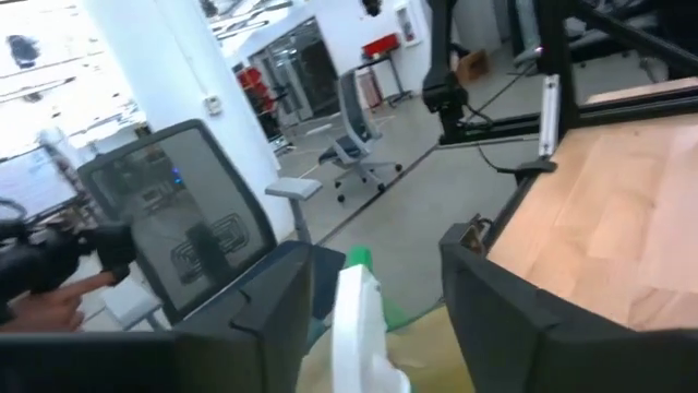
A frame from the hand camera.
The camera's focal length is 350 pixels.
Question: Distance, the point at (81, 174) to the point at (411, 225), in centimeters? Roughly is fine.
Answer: 177 centimeters.

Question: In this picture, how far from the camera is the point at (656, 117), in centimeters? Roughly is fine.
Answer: 57 centimeters.

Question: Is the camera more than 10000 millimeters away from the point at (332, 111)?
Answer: No.

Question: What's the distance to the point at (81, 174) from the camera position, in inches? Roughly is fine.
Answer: 43 inches.

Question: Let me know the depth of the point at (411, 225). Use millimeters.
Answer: 2309 millimeters.

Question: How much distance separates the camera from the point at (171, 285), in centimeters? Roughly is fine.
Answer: 121 centimeters.

